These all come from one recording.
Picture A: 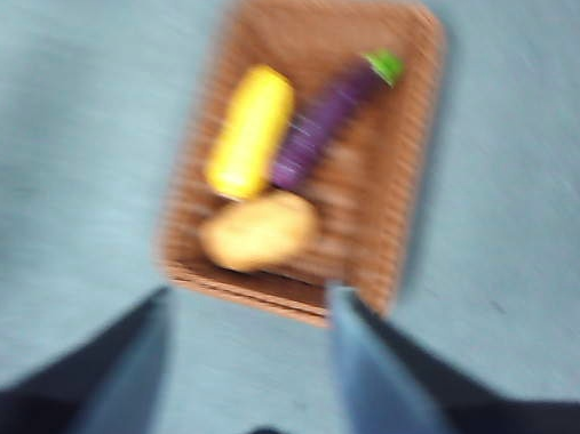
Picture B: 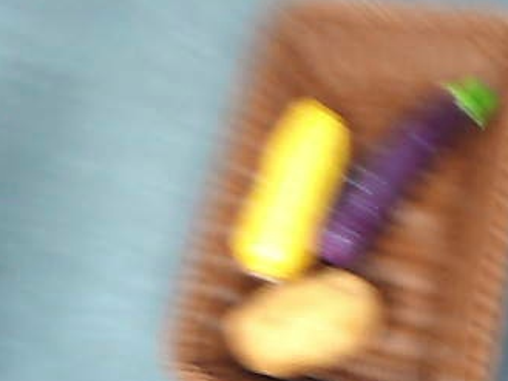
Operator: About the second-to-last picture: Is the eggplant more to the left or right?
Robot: Right.
